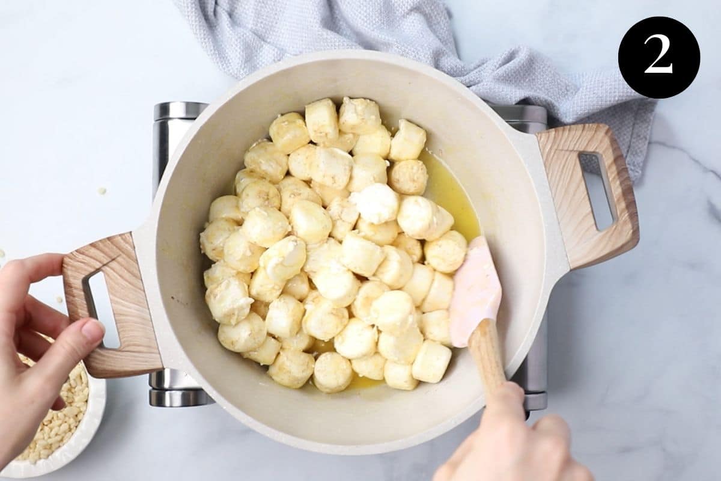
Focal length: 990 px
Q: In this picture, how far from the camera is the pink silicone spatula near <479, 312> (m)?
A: Its depth is about 0.661 meters.
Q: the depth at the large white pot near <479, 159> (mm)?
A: Roughly 696 millimeters.
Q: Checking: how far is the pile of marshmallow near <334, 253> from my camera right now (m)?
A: 0.688 meters from the camera.
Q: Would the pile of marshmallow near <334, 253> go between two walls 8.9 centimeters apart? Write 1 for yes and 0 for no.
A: 0
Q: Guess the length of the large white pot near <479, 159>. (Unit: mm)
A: I'd guess 374 millimeters.
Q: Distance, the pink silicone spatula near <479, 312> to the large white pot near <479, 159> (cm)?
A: Approximately 11.1 centimeters.
